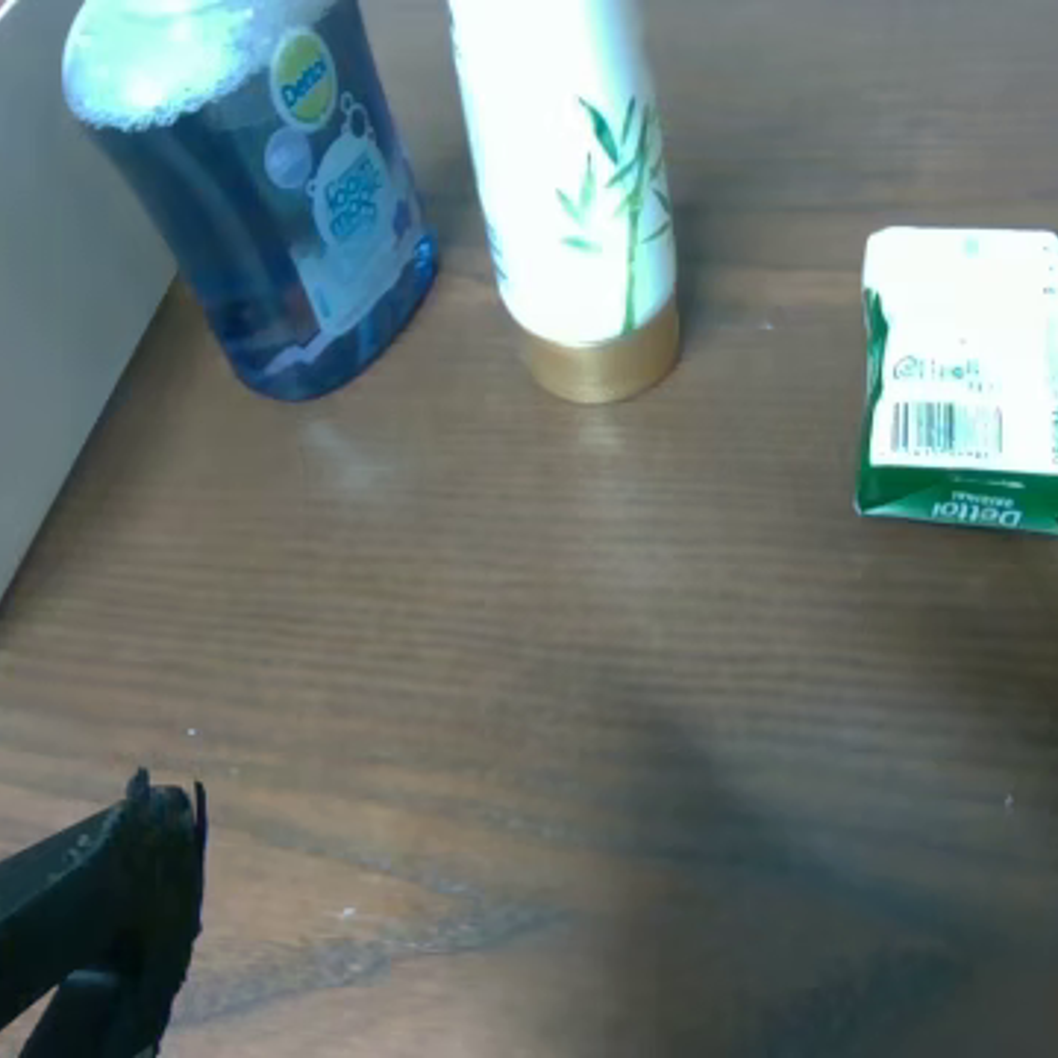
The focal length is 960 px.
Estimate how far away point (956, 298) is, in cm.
25.1
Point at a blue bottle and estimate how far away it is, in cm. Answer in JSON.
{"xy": [224, 98], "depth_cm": 21.5}
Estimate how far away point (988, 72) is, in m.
0.358
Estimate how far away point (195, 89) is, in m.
0.211
